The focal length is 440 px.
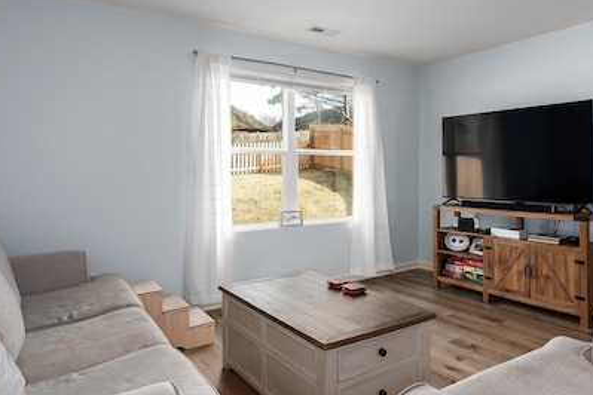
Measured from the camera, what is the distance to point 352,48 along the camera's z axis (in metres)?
4.44

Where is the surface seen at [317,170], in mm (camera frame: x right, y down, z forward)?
(235, -288, 4567)

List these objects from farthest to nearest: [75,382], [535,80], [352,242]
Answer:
[352,242]
[535,80]
[75,382]

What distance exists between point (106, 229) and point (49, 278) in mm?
668

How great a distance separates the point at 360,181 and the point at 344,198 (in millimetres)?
264

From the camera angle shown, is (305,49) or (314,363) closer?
(314,363)

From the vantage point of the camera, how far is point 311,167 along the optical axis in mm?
4530

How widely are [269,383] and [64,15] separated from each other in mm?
2908

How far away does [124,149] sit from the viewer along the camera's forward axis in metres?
3.54

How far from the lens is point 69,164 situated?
3.36 metres

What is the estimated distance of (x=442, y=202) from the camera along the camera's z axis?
4.89m

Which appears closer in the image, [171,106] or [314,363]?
[314,363]

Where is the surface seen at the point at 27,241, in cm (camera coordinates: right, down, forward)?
(-183, 30, 324)

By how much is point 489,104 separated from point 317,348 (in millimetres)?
3510

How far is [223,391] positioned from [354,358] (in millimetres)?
920

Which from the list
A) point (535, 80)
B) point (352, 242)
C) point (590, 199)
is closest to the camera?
point (590, 199)

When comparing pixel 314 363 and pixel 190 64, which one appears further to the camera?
pixel 190 64

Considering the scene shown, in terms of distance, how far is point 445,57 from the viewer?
467 cm

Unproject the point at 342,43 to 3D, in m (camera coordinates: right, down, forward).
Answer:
(0.47, -1.52, 4.29)

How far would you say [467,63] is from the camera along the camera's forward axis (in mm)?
4546

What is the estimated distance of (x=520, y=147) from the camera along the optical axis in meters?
3.64

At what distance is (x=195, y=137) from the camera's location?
12.3ft

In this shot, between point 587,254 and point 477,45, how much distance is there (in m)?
2.27
